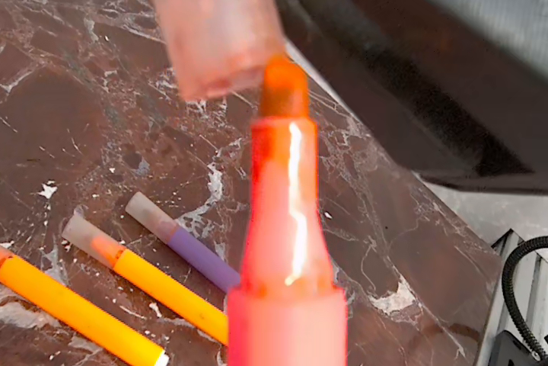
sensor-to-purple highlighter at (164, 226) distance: 0.35 m
